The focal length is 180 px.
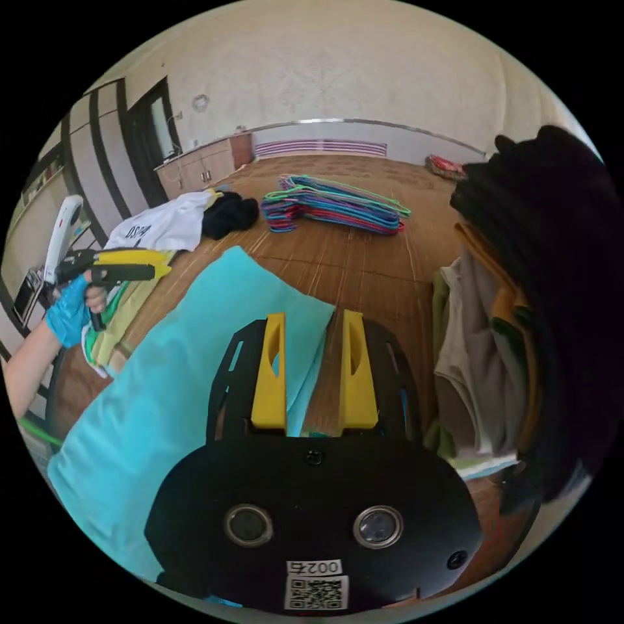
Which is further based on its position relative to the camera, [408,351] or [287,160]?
[287,160]

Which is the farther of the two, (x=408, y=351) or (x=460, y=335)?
(x=408, y=351)

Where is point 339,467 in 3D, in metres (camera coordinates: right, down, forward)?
(0.007, 0.044, 0.042)

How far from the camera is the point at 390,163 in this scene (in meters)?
1.22

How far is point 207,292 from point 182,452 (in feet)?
0.89

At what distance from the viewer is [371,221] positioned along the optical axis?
0.42m

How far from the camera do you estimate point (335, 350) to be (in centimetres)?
28.1

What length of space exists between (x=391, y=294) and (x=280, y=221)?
1.156 feet

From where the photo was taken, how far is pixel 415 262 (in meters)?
0.40

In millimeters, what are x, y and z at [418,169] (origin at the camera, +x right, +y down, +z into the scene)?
(929, -1309, 1162)

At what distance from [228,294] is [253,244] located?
0.737 feet

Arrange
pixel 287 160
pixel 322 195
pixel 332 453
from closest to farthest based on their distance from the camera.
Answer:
1. pixel 332 453
2. pixel 322 195
3. pixel 287 160

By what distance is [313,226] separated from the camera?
50.8cm

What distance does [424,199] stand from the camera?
682 mm

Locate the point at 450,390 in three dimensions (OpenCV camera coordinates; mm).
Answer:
(178, 99, 189)

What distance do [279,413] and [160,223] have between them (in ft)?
2.34

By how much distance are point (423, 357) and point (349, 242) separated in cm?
33.2

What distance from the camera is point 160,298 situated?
1.232ft

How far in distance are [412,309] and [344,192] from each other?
421mm

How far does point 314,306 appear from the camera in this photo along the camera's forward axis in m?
0.31

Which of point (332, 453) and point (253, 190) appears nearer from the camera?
point (332, 453)

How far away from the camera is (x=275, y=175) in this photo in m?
1.02

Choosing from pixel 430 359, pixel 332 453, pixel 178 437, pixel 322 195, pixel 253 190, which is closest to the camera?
pixel 332 453
